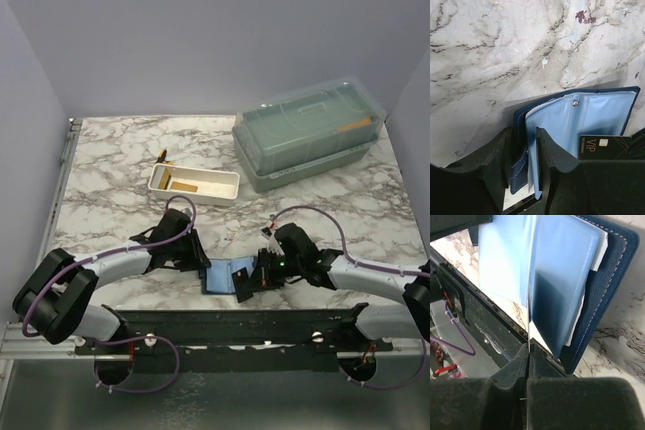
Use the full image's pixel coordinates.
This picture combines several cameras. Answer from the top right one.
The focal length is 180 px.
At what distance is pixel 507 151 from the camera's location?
12.7 centimetres

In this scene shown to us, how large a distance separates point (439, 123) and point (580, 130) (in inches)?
5.38

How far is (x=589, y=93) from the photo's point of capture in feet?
0.570

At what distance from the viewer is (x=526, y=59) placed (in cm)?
12.9

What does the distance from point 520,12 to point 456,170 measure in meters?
0.098

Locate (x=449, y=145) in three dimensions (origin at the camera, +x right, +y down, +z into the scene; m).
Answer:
(-0.063, 0.028, 0.123)

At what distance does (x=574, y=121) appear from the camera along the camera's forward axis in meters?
0.184

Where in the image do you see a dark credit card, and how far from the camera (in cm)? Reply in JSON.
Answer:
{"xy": [605, 147], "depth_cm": 19.8}

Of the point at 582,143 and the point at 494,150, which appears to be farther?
the point at 582,143

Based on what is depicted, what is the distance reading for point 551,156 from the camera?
0.281 feet

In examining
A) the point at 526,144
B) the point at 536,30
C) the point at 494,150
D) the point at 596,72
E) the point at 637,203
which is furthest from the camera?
the point at 596,72

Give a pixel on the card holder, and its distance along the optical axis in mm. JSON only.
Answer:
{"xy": [597, 112], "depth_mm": 187}

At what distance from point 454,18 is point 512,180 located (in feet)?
0.466

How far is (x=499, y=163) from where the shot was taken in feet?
0.328

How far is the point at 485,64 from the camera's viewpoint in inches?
4.43

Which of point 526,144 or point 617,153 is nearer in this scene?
point 526,144

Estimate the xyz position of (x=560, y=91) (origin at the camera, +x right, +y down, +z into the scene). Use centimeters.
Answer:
(2.2, -1.5, 16.8)

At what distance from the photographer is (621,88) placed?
187 mm

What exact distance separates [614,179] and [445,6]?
0.103m
